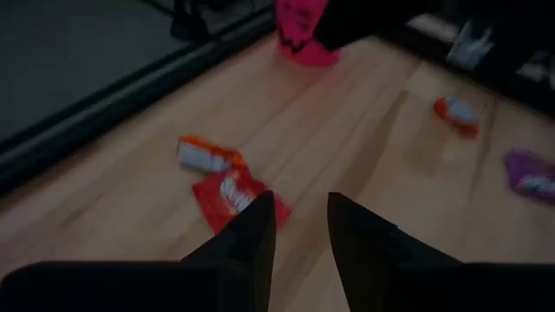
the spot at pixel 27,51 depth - 163 centimeters
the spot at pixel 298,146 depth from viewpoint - 35 centimeters
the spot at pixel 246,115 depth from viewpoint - 37 centimeters
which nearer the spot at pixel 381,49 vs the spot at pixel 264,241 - the spot at pixel 264,241
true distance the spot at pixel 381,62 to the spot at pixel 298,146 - 26 centimeters
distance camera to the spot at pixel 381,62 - 50 centimeters
